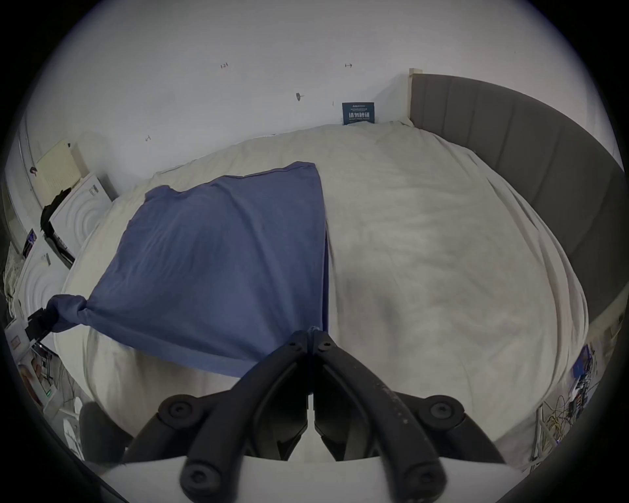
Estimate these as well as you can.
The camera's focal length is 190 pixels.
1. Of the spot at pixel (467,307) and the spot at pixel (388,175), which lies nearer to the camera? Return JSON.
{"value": "spot at pixel (467,307)"}
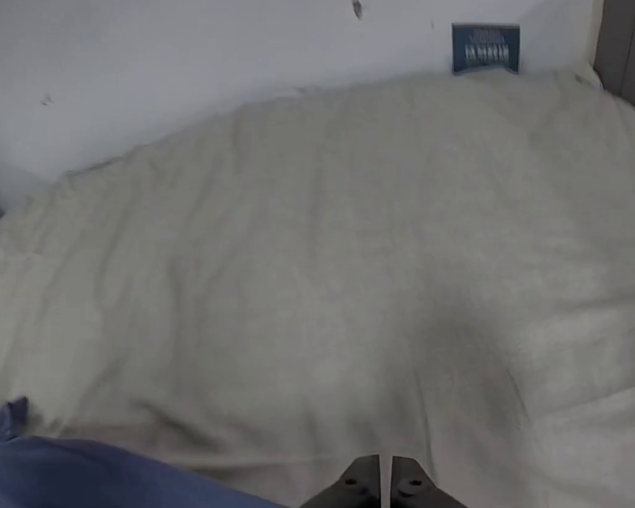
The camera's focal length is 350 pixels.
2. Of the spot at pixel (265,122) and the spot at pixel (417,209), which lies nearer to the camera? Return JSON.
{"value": "spot at pixel (417,209)"}
